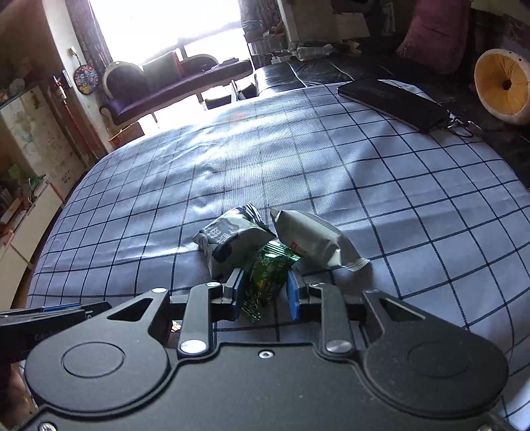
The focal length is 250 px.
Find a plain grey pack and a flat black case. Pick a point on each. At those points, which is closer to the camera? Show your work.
Plain grey pack: pixel (315, 239), depth ≈ 15.0 cm
Flat black case: pixel (391, 99), depth ≈ 26.6 cm
Compare the depths: 15.0 < 26.6
Closer to the camera: plain grey pack
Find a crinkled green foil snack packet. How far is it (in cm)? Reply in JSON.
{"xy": [268, 282], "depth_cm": 12.9}
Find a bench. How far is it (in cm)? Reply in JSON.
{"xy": [381, 186], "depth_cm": 19.1}
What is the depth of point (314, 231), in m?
0.151
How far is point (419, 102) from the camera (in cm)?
24.8
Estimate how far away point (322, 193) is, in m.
0.202
